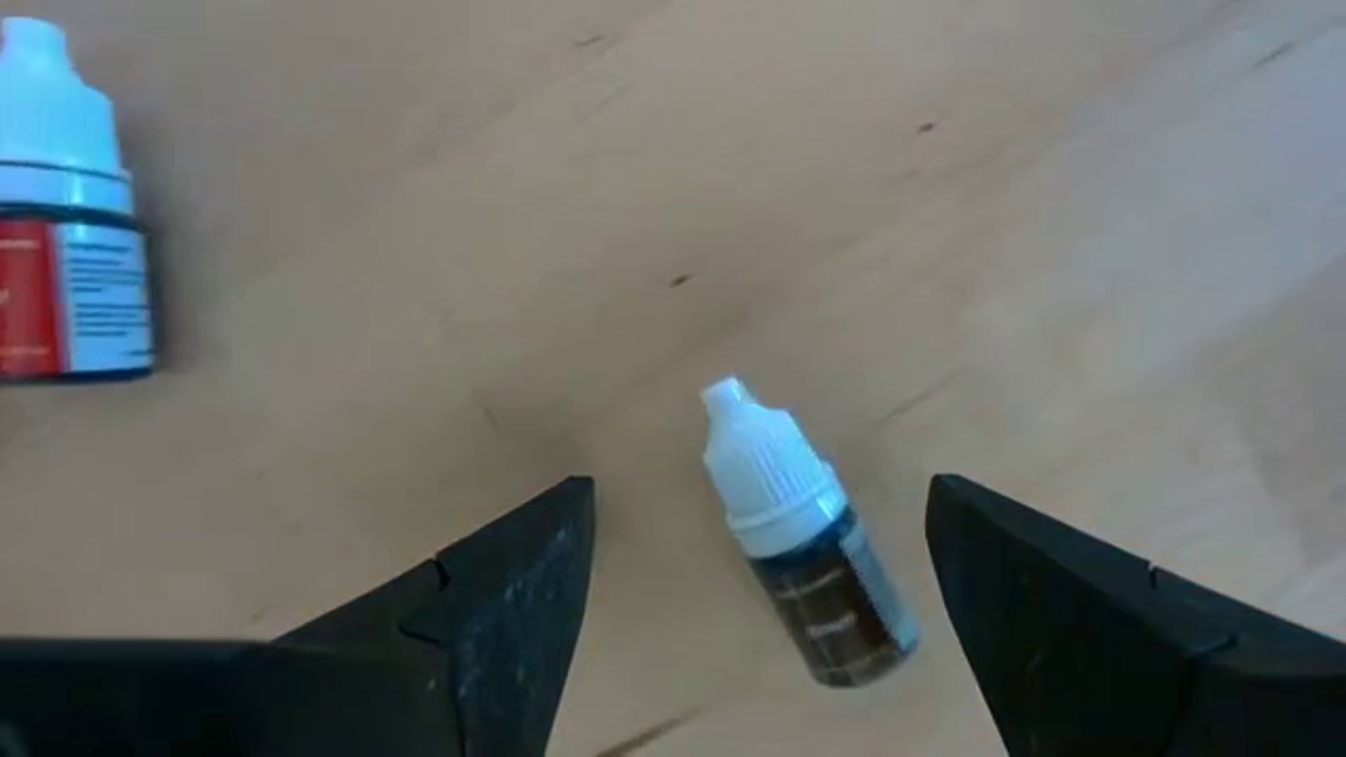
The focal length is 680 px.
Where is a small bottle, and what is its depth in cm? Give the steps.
Pixel: (796, 526)
Opposite edges: (716, 383), (881, 677)
Size in the image = √((881 − 716)² + (677 − 383)²) = 337 px
Real size ≈ 5.7 cm
Distance from the camera = focal length × real size / size in the image = 680 × 5.7 / 337 = 11.5 cm
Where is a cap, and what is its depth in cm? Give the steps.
Pixel: (779, 484)
Opposite edges: (716, 485), (806, 440)
Size in the image = √((806 − 716)² + (485 − 440)²) = 101 px
Real size ≈ 1.7 cm
Distance from the camera = focal length × real size / size in the image = 680 × 1.7 / 101 = 11.4 cm
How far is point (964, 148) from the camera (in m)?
0.13
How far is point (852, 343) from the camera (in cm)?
12.8
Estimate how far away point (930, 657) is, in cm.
13.4
